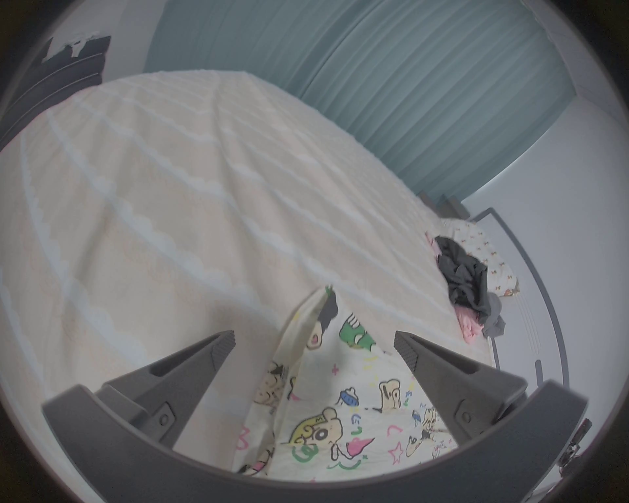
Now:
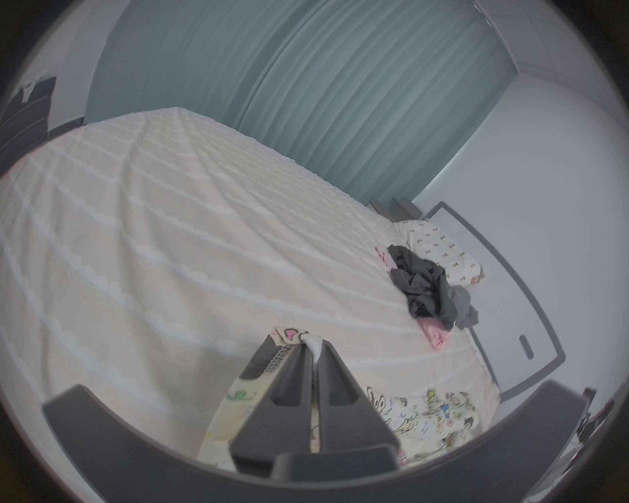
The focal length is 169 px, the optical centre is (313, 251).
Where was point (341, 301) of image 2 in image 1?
[400, 263]
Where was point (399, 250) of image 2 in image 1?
[446, 241]
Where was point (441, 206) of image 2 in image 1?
[490, 212]
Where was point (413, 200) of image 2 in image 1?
[462, 201]
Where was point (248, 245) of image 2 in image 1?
[329, 192]
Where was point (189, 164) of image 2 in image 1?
[270, 117]
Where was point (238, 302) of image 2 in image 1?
[324, 232]
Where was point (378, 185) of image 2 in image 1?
[431, 178]
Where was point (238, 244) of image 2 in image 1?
[322, 189]
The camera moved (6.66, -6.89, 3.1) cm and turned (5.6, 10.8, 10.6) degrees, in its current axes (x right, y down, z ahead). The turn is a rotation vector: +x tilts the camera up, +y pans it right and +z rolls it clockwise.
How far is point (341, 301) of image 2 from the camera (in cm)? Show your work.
Same point in image 1: (400, 263)
Lens distortion: too large to triangulate
Estimated depth ≈ 32.7 cm
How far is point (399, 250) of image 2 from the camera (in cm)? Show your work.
Same point in image 1: (446, 241)
Lens distortion: too large to triangulate
Estimated depth ≈ 69.1 cm
